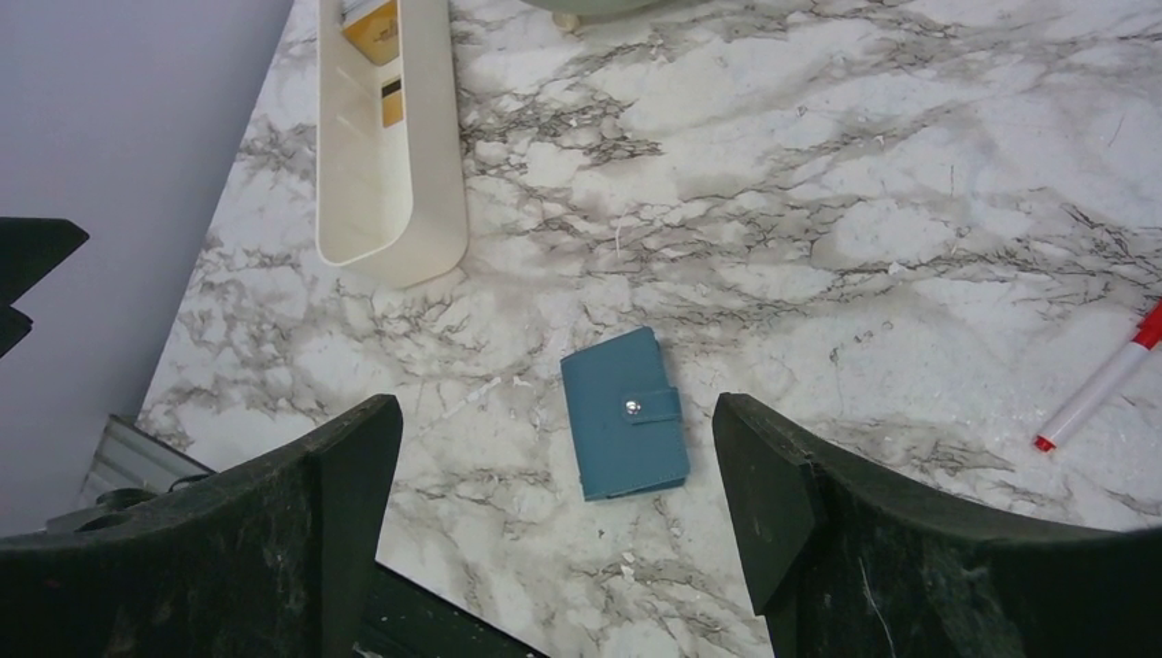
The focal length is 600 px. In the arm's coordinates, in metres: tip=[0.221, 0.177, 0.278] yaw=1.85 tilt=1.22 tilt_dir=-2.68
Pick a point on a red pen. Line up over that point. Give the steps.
Red pen: pixel (1111, 376)
Going straight down, the gripper lands at: (752, 471)
Gap right in the image ~ 0.193 m
Gap up in the image ~ 0.040 m
Image right, in the arm's axes = (cos(yaw), sin(yaw)) = (cos(1.85), sin(1.85)) = (-0.276, 0.961)
Image up, in the arm's axes = (-sin(yaw), cos(yaw)) = (-0.961, -0.276)
Move = gap right * image right + gap up * image up = 0.193 * (-0.276, 0.961) + 0.040 * (-0.961, -0.276) = (-0.092, 0.174) m
Goal = tip + move = (0.221, 0.177) + (-0.092, 0.174) = (0.129, 0.351) m
Length of the move = sqrt((-0.092)**2 + 0.174**2) = 0.197 m
Lined up before the move (within 0.02 m)? 0.197 >= 0.02, so no
